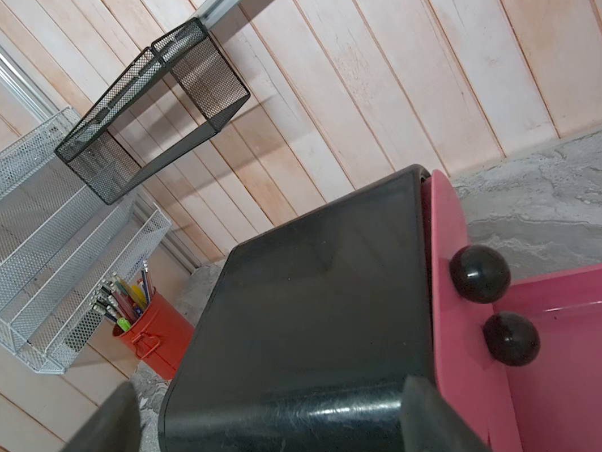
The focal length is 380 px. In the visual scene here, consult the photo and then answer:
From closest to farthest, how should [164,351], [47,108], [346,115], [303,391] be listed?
[303,391]
[346,115]
[164,351]
[47,108]

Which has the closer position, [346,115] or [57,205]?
[346,115]

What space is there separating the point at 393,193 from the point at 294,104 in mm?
381

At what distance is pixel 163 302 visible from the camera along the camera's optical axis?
659 millimetres

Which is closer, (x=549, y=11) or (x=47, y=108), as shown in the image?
(x=549, y=11)

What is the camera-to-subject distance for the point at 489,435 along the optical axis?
0.204 meters

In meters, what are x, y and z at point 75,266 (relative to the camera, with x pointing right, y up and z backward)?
(-0.402, -0.065, -0.657)

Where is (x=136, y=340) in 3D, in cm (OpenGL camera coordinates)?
(-26.9, -17.1, -61.9)

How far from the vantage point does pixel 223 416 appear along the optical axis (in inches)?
9.27

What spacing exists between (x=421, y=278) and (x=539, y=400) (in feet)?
0.595

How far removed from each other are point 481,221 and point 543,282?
0.156 metres

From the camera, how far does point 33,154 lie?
639 millimetres

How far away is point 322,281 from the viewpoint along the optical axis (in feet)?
0.862

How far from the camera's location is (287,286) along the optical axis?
0.283m

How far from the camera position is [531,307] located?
0.349 meters

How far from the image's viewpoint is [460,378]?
0.639 feet

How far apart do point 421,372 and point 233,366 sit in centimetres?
12.9

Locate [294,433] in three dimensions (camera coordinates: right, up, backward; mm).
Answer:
(-4, -98, -206)

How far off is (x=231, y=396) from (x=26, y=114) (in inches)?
30.59

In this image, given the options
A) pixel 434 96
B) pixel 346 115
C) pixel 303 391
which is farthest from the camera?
pixel 346 115

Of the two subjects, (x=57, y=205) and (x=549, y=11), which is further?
(x=57, y=205)

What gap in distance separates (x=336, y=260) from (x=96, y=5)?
2.041ft

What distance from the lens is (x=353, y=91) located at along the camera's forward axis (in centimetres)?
57.0
